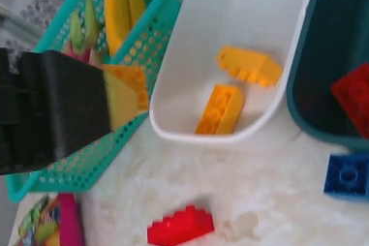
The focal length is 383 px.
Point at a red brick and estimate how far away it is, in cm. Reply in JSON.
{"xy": [180, 227], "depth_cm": 36.7}
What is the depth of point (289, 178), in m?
0.335
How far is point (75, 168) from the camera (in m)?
0.510
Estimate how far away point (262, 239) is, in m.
0.335
